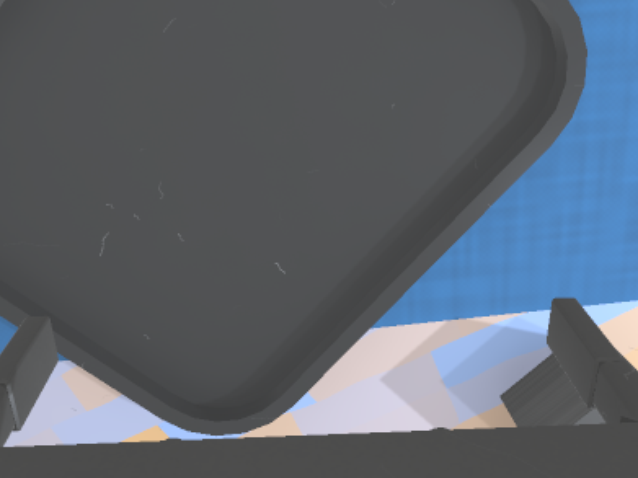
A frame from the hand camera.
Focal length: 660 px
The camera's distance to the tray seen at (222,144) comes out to 25.3 cm.
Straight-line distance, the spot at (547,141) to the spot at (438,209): 4.9 cm.
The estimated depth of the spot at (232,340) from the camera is 28.5 cm.
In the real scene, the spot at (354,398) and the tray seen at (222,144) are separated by 13.2 cm, point to point.
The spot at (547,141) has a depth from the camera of 25.3 cm.
